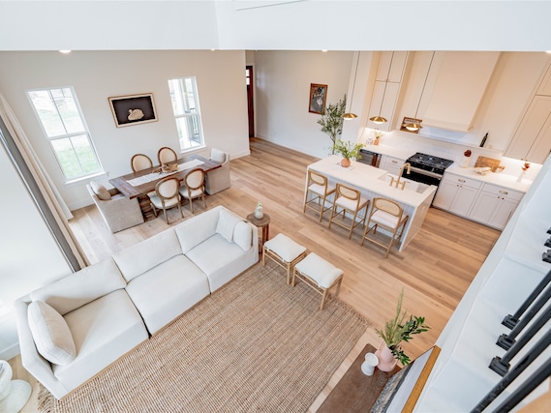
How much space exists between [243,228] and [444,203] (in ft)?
13.4

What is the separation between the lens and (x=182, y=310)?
301 centimetres

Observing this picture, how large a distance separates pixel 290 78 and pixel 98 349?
7340 millimetres

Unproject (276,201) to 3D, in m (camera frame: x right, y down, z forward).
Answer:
(0.01, -0.10, 5.41)

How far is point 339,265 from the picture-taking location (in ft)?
12.7

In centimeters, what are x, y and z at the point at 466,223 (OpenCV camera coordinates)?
(348, 32, 482)

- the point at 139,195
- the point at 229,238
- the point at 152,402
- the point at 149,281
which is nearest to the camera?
the point at 152,402

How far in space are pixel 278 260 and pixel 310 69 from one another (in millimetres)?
5526

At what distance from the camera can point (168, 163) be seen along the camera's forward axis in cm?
536

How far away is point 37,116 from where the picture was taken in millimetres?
4107

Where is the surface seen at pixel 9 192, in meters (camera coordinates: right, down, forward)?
(-2.30, -0.12, 2.13)

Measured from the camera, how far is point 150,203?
4.81 metres

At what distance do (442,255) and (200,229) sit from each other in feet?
12.2

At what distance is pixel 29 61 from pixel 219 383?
5.31 metres

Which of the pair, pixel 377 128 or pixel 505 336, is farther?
pixel 377 128

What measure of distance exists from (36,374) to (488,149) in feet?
22.2

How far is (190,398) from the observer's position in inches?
92.8

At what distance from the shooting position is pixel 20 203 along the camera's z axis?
221cm

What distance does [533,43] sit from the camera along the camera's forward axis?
21.6 inches

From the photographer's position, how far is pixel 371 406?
192cm

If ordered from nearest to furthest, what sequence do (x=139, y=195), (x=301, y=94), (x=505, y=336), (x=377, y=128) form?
(x=505, y=336) < (x=139, y=195) < (x=377, y=128) < (x=301, y=94)

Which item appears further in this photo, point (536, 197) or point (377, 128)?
point (377, 128)

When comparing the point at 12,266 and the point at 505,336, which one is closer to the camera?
the point at 505,336
